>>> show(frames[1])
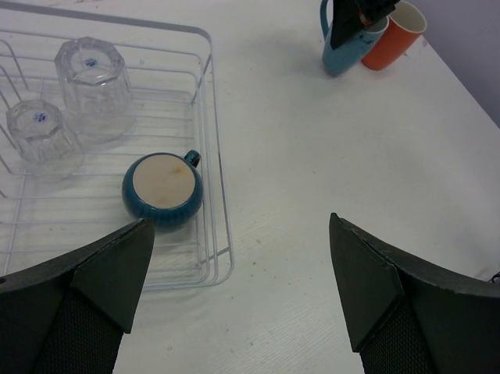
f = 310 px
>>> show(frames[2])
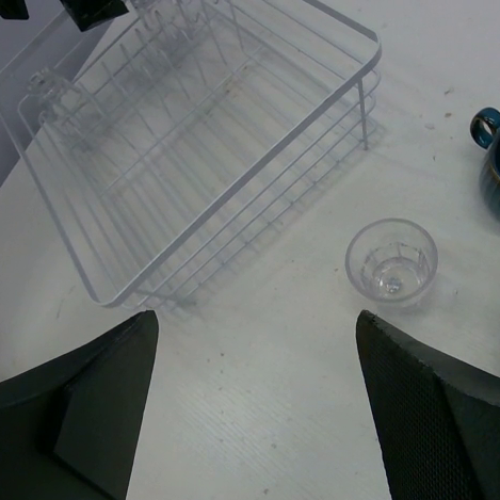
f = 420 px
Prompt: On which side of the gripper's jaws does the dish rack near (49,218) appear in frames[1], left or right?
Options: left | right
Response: left

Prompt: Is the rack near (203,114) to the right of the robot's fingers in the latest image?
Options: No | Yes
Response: No

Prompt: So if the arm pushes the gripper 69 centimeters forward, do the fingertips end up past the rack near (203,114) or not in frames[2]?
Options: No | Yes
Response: Yes

